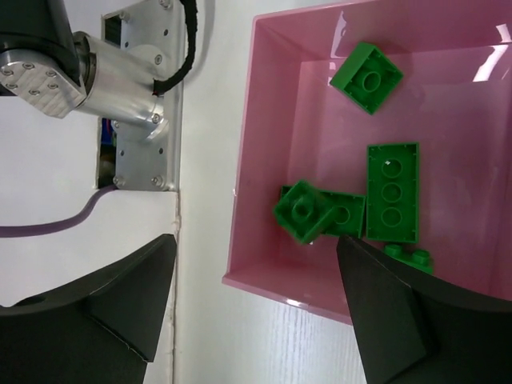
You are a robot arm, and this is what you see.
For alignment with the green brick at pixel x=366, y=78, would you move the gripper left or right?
right
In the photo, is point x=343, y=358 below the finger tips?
yes
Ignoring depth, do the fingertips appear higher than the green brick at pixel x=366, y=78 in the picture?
no
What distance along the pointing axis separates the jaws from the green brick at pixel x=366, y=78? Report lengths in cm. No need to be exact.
11
